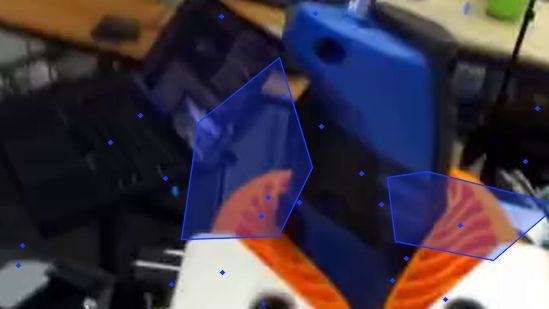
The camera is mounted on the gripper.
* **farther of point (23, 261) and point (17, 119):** point (17, 119)
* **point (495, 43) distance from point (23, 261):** 185.5 centimetres
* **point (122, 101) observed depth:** 101.4 centimetres
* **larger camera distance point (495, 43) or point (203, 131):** point (495, 43)
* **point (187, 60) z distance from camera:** 99.0 centimetres
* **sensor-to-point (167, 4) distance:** 178.0 centimetres
